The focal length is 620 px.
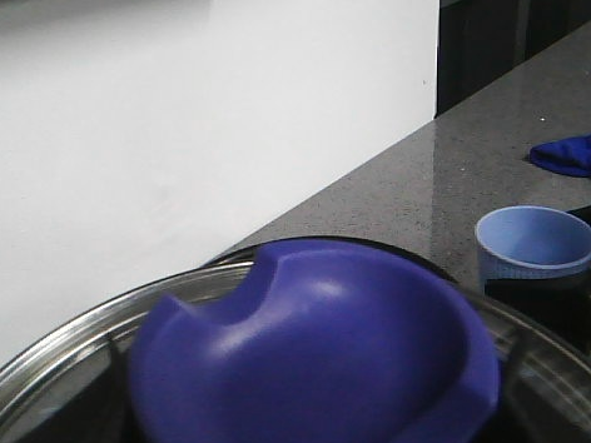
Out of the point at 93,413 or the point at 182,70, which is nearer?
the point at 93,413

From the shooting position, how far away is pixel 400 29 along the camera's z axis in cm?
79.0

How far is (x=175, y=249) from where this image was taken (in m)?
0.592

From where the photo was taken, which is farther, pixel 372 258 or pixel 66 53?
pixel 66 53

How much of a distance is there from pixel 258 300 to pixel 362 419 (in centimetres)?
2.9

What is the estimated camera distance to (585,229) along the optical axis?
17.06 inches

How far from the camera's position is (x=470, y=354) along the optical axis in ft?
0.311

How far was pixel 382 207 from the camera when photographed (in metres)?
0.703

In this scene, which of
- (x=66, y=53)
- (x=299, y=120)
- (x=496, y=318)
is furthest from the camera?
(x=299, y=120)

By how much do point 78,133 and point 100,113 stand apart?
25 millimetres

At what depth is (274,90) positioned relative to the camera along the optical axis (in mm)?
638

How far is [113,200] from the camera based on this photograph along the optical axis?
20.49 inches

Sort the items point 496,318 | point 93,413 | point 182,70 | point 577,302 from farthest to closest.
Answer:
point 182,70, point 577,302, point 496,318, point 93,413

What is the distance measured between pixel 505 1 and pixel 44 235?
1.489m

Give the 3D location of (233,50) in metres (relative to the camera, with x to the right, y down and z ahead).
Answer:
(-0.058, -0.161, 0.579)

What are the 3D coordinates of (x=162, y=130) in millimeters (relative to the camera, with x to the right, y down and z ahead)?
(-116, -79, 539)

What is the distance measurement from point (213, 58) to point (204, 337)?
1.618ft

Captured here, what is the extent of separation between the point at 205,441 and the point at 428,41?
84.0 centimetres

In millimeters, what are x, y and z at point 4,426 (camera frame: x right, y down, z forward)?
(-71, 50, 156)

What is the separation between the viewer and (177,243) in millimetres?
592

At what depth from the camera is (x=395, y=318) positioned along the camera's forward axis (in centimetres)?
10.8

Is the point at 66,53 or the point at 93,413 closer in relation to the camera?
the point at 93,413
